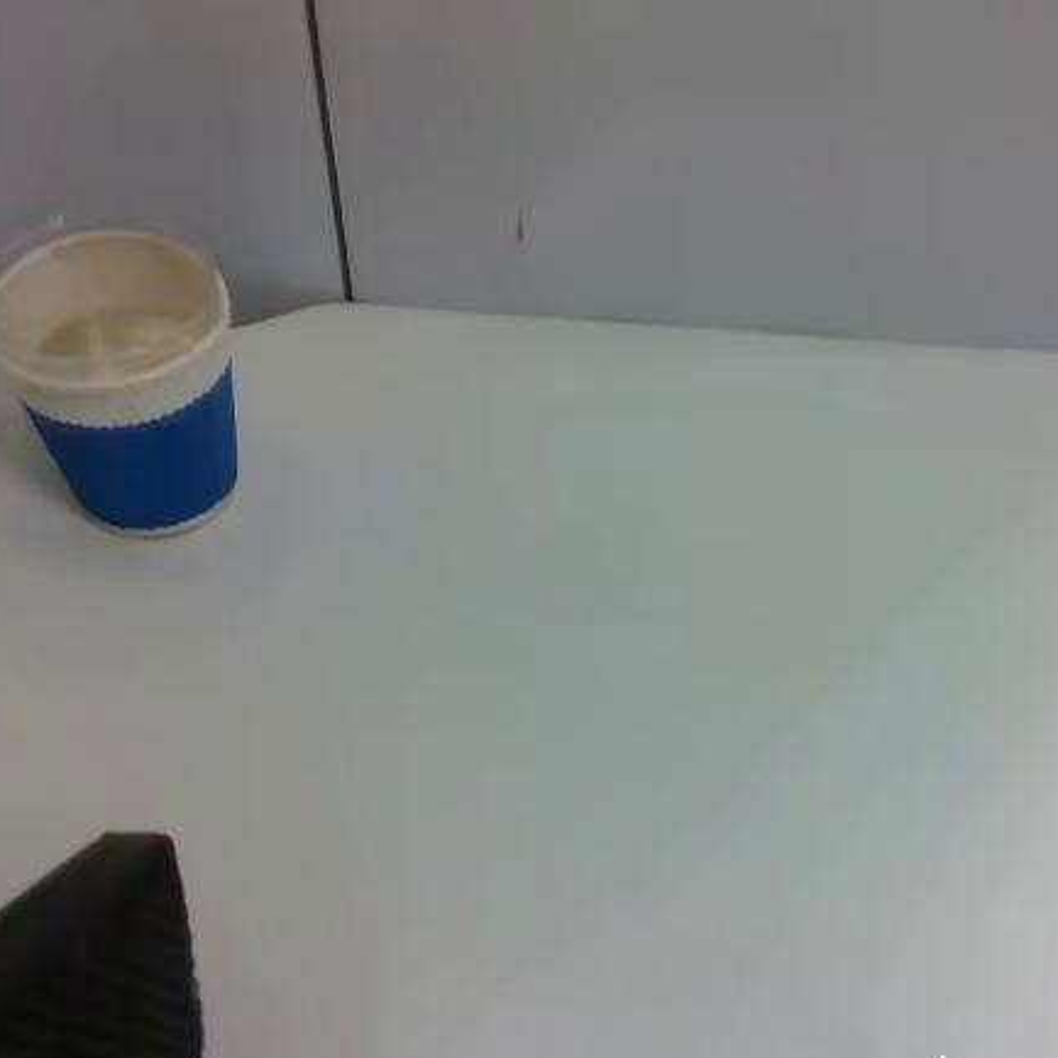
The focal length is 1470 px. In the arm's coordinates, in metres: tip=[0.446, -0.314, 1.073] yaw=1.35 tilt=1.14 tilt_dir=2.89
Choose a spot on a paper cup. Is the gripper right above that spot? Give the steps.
Paper cup: at (113, 379)
Where the gripper would land: below the picture
Gap right in the picture ~ -0.171 m
Gap up in the picture ~ 0.310 m
Picture right, in the arm's axes = (cos(yaw), sin(yaw)) = (cos(1.35), sin(1.35)) = (0.219, 0.976)
Picture up, in the arm's axes = (-sin(yaw), cos(yaw)) = (-0.976, 0.219)
Move = gap right * picture right + gap up * picture up = -0.171 * (0.219, 0.976) + 0.310 * (-0.976, 0.219) = (-0.340, -0.099) m
New position = tip + move = (0.446, -0.314) + (-0.340, -0.099) = (0.106, -0.413) m
Length of the move = sqrt((-0.340)**2 + (-0.099)**2) = 0.354 m
Lined up (within 0.02 m)? 0.354 >= 0.02, so no
